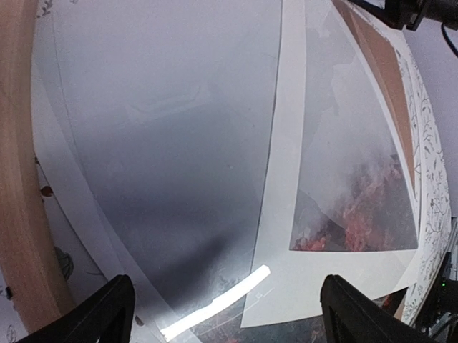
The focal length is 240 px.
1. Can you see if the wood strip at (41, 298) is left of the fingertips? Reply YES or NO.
YES
